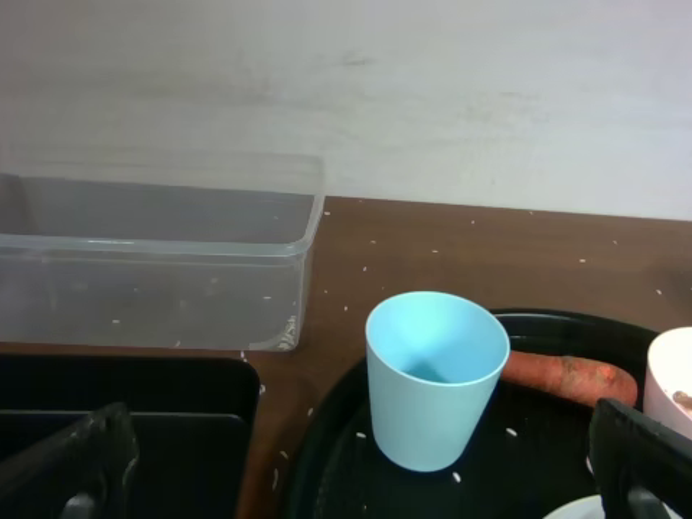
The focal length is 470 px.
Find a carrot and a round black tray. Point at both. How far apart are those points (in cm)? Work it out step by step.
Carrot: pixel (570, 376), depth: about 31.2 cm
Round black tray: pixel (547, 441), depth: about 29.6 cm
Difference in the image plane: about 4.3 cm
Depth difference = 31.2 - 29.6 = 1.6 cm
Straight-line distance = sqrt(difference in the image plane^2 + depth difference^2) = sqrt(4.3^2 + 1.6^2) = 4.6 cm
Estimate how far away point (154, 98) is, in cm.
57.6
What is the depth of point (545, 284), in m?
0.466
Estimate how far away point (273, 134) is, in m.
0.592
